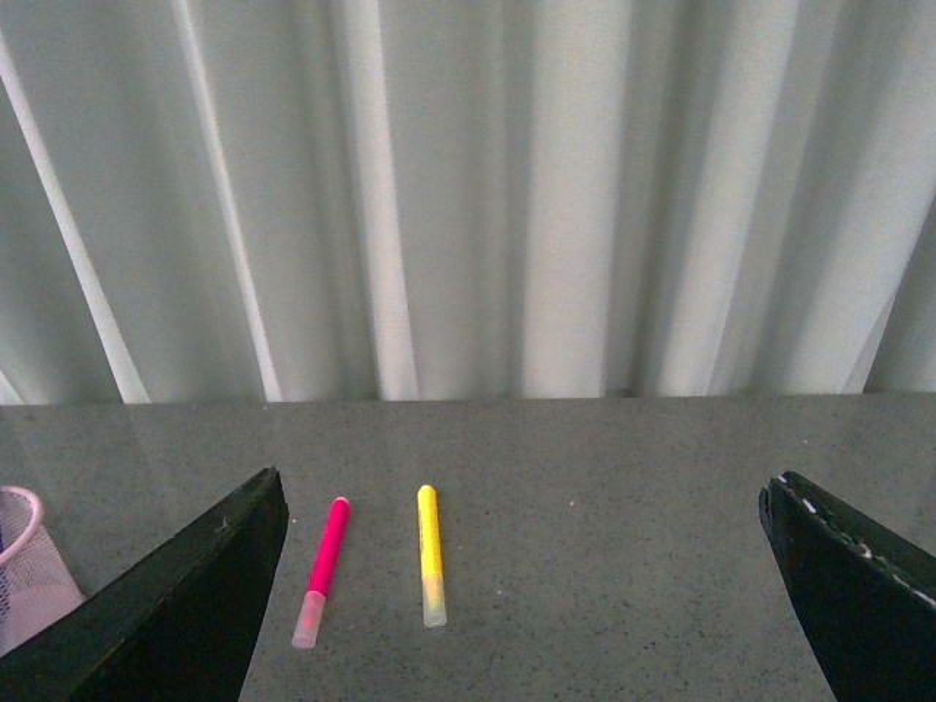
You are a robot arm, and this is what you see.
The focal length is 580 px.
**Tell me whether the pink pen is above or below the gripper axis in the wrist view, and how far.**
down 28.6 cm

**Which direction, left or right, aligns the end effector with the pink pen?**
left

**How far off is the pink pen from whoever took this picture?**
~42.6 cm

